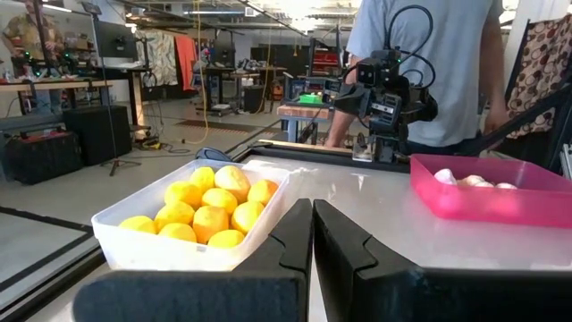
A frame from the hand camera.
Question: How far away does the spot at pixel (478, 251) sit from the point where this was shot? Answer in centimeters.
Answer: Depth: 41.5 centimeters.

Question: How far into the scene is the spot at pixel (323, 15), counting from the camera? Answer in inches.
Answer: It's about 179.4 inches away.

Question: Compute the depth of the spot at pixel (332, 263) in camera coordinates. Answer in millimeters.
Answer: Roughly 76 millimeters from the viewpoint.

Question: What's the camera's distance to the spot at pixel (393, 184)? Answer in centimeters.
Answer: Maybe 64.2 centimeters.

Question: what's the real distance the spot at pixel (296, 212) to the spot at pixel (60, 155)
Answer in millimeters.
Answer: Just about 3497 millimeters.

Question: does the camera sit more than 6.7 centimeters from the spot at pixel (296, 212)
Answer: yes

